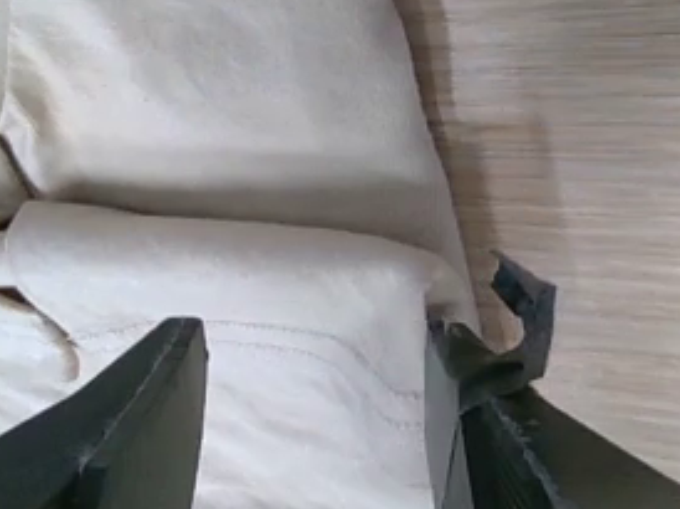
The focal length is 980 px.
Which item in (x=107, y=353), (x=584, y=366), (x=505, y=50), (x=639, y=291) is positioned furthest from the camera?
(x=107, y=353)

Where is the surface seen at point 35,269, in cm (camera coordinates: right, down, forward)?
(-7.0, 0.3, 22.3)

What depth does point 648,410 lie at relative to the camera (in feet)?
0.690

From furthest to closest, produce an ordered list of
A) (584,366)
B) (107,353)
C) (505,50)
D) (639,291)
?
(107,353) → (584,366) → (639,291) → (505,50)

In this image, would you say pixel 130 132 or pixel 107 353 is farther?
pixel 107 353

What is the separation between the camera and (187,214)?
21.8 cm

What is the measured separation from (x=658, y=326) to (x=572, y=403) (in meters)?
0.034

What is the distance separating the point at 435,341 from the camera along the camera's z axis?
0.146 meters

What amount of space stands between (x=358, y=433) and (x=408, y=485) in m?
0.021

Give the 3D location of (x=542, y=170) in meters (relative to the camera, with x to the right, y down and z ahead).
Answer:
(0.037, -0.016, 0.179)

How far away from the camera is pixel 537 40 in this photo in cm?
16.2

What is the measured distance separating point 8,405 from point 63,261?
107mm

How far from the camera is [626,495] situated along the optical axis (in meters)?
0.081

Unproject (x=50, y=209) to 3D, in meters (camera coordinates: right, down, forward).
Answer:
(-0.067, -0.010, 0.223)

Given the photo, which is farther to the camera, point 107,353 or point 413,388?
point 107,353

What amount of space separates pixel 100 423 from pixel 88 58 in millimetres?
118

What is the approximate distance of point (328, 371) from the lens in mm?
214

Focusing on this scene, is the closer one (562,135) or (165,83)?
(562,135)

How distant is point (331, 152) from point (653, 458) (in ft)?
0.334

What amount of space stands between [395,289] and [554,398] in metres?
0.058

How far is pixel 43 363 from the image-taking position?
10.53 inches

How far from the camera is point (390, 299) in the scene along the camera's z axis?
188 millimetres

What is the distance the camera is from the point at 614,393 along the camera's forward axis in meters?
0.211
